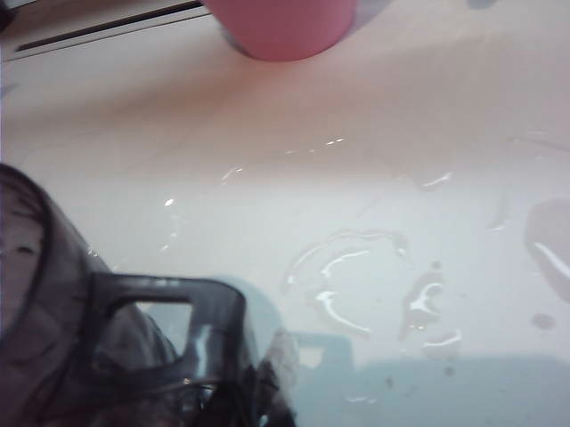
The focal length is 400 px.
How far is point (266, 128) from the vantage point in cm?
22.9

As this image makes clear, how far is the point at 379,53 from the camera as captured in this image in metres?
0.23

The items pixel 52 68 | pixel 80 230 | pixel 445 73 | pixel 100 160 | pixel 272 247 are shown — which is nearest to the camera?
pixel 272 247

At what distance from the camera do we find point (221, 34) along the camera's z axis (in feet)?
1.04

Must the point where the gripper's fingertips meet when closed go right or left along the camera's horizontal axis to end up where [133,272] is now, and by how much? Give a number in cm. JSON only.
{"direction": "left", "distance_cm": 6.9}

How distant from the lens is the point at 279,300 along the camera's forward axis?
163 mm

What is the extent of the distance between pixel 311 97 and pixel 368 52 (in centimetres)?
4.3

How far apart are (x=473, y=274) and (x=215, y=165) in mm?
144

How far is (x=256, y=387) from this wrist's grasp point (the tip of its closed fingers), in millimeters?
49

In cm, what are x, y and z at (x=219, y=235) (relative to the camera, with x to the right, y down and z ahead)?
(-3.4, 1.1, 19.5)

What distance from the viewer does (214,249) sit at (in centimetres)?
19.1

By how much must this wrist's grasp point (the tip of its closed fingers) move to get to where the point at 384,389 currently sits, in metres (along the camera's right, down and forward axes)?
(0.039, 0.020, 0.035)

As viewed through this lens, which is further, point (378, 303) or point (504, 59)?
point (504, 59)

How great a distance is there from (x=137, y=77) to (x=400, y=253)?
0.873 feet

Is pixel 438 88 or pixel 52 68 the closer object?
pixel 438 88

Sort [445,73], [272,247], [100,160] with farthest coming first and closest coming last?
[100,160] > [445,73] > [272,247]

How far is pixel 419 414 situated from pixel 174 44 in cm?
32.1

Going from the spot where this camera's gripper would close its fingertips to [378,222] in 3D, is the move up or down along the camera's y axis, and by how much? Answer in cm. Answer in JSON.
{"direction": "up", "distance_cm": 3.3}

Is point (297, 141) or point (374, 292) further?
point (297, 141)

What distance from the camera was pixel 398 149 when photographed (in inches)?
7.32

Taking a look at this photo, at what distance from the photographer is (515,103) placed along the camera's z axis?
6.96 inches

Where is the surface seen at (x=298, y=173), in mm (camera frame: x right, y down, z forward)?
(4, -19, 200)

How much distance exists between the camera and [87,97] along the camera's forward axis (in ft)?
1.11

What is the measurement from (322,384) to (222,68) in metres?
0.23

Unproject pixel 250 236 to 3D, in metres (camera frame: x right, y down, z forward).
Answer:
(-0.018, 0.011, 0.188)

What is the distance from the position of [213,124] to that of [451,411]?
0.648ft

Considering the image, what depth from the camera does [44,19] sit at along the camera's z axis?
51.7 cm
